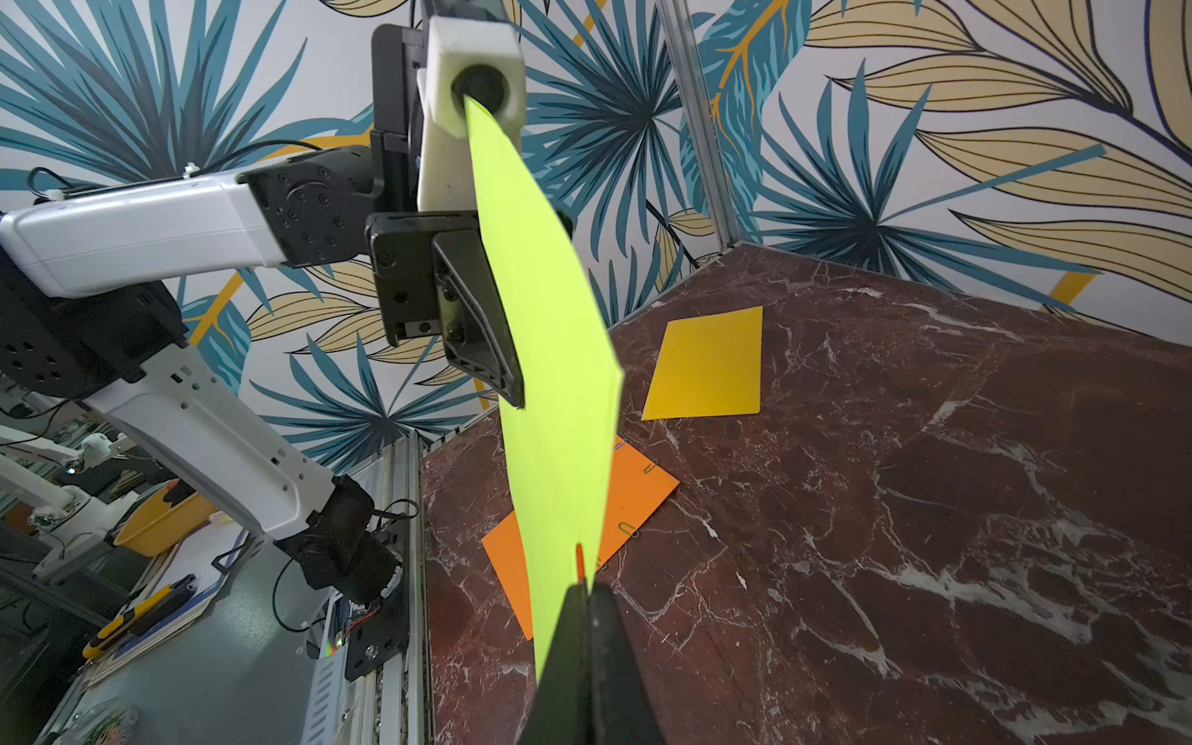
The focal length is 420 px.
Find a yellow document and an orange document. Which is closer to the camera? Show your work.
Yellow document: pixel (705, 381), depth: about 56.6 cm
Orange document: pixel (639, 485), depth: about 48.1 cm
Compare the depths: 48.1 < 56.6
Closer: orange document
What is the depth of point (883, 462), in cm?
38.6
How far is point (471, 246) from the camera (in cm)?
18.6
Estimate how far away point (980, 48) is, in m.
0.391
